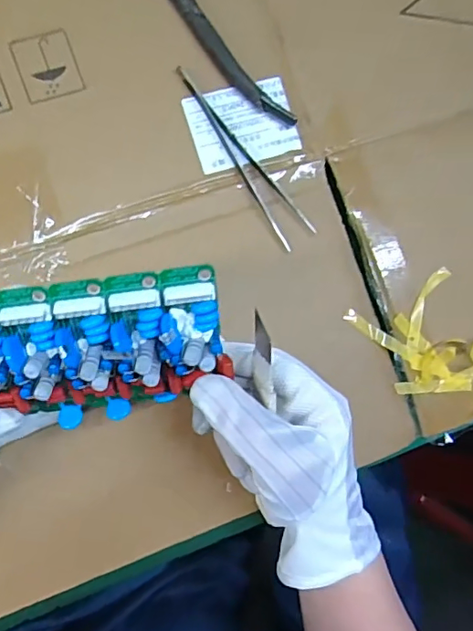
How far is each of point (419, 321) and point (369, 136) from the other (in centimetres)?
12.8

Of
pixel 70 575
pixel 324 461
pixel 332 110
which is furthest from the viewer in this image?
pixel 332 110

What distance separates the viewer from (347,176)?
0.371m

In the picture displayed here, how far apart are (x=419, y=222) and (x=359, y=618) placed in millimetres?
257

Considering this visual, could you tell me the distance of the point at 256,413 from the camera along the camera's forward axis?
0.262 m

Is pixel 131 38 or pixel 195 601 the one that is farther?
pixel 195 601

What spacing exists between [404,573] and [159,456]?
1.148 ft

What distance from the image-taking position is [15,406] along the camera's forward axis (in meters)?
0.263

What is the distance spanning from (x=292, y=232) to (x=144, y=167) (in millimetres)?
105

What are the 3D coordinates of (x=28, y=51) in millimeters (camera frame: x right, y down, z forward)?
(-128, -160, 335)

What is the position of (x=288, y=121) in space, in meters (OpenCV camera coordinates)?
(0.032, -0.125, 0.368)

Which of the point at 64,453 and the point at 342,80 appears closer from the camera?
the point at 64,453

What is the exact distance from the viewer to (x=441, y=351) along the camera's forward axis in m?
0.366

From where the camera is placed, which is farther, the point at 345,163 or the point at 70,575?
the point at 345,163

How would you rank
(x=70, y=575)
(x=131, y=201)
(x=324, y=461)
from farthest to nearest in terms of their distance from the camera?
(x=131, y=201) → (x=70, y=575) → (x=324, y=461)

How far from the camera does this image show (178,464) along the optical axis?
32.1 cm

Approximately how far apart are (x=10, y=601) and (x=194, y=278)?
21.9 centimetres

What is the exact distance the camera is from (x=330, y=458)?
0.267 m

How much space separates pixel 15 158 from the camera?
324mm

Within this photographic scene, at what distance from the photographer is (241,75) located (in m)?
0.356

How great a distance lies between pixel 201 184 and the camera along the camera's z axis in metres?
0.353

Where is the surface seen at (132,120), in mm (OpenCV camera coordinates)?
(-67, -121, 346)

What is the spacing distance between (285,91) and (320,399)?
215 mm
